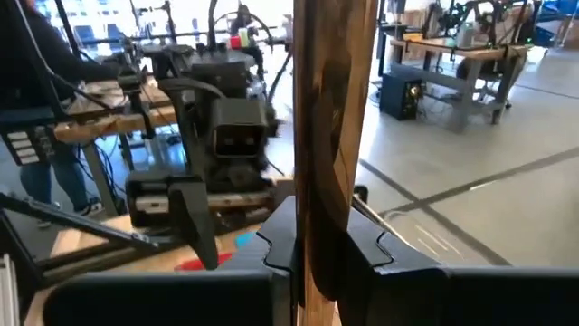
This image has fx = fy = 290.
(1) how far away is the brown wooden utensil handle at 330,136 from the point at 545,63
Roughly is fine.
Solution: 694 cm
(2) What's the straight distance from the point at 205,70 over to the point at 503,214? Roughly is fine.
Solution: 234 cm
(3) From the camera, how far is the brown wooden utensil handle at 330,136? Roughly is fine.
Solution: 7 cm
(4) If I drew a straight line from the point at 383,94 to the point at 542,92, how long would it be? Roughly is fine.
Solution: 236 cm
